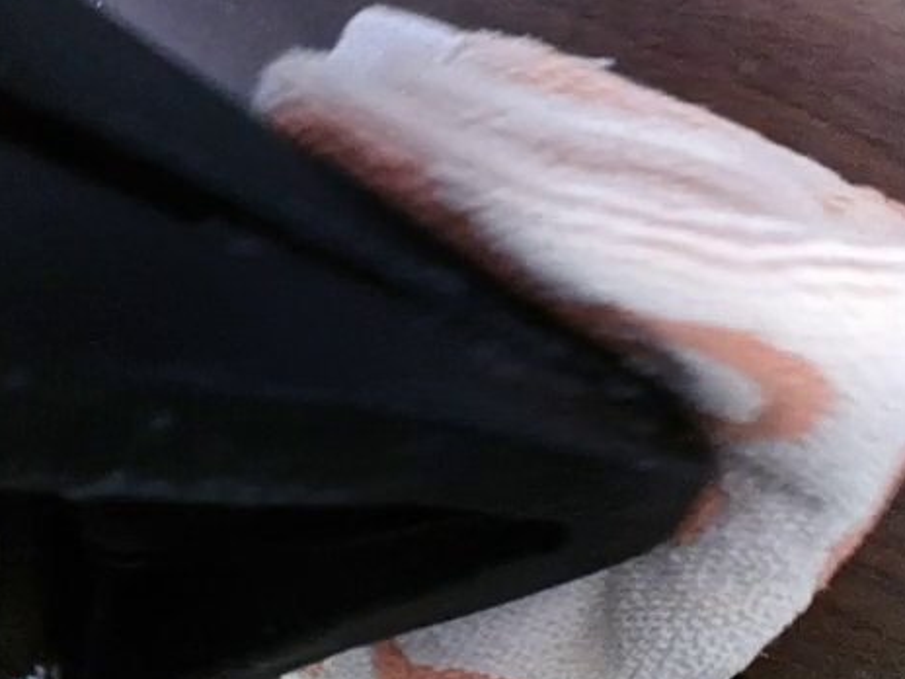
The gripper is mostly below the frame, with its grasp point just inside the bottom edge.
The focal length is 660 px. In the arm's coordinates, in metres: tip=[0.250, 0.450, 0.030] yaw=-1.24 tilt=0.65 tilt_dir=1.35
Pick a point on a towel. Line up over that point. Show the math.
Towel: at (814, 305)
Where the gripper would land: (437, 646)
Error right in the picture ≈ 0.048 m
Error up in the picture ≈ 0.054 m
Picture right, in the arm's axes = (cos(yaw), sin(yaw)) = (cos(-1.24), sin(-1.24)) = (0.325, -0.946)
Picture up, in the arm's axes = (-sin(yaw), cos(yaw)) = (0.946, 0.325)
Move = error right × picture right + error up × picture up = 0.048 × (0.325, -0.946) + 0.054 × (0.946, 0.325) = (0.067, -0.028) m
New position = tip + move = (0.250, 0.450) + (0.067, -0.028) = (0.317, 0.422) m
Length of the move = √(0.067² + (-0.028)²) = 0.073 m
Lined up before the move (within 0.02 m)? 0.073 ≥ 0.02, so no
